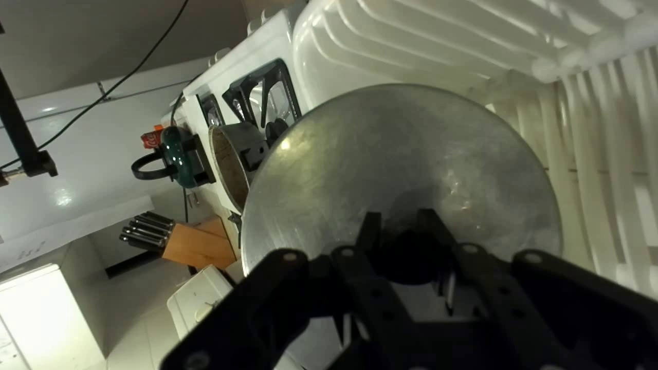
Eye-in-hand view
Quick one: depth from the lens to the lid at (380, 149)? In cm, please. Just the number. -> 16.4
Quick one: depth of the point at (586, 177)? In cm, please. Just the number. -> 21.1
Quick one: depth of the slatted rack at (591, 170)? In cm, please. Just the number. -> 20.7
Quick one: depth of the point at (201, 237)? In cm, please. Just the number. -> 130.5
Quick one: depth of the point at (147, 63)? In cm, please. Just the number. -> 250.9
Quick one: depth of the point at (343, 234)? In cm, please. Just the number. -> 16.6
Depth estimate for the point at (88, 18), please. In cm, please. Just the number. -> 235.4
